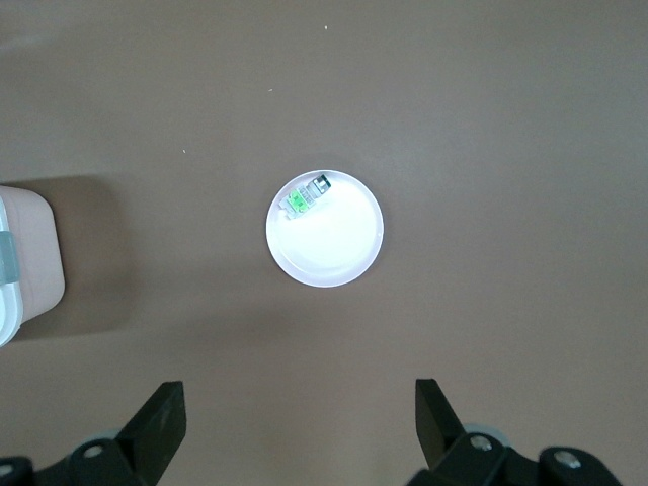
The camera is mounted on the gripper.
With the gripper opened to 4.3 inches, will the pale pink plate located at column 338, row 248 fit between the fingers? no
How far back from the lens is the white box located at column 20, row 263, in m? about 0.516 meters
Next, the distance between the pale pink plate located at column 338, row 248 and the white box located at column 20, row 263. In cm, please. about 44.3 centimeters
